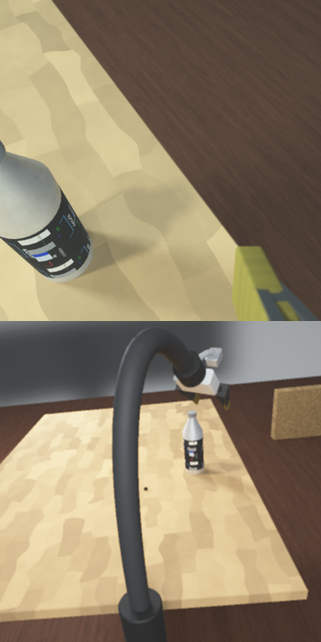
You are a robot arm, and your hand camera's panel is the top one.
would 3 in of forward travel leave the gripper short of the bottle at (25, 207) yes
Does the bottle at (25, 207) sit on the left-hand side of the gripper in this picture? yes
